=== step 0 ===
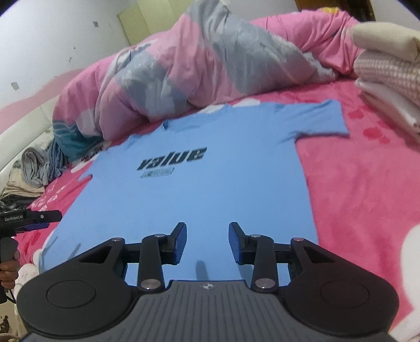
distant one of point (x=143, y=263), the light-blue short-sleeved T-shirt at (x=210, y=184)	light-blue short-sleeved T-shirt at (x=210, y=184)
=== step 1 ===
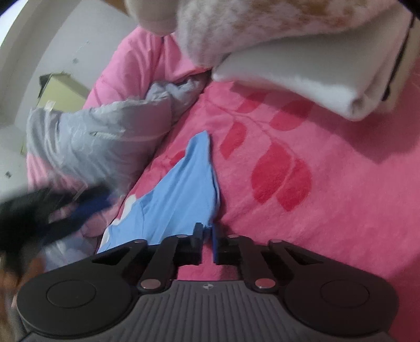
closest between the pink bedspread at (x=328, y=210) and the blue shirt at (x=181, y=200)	pink bedspread
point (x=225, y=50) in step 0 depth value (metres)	0.498
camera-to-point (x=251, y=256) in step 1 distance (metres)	0.076
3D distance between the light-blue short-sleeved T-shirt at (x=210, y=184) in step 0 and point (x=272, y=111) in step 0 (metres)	0.264
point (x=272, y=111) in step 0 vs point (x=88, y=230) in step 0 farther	point (x=272, y=111) in step 0
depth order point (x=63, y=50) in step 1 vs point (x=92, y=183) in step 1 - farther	point (x=63, y=50) in step 1
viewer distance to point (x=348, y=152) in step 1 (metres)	0.089
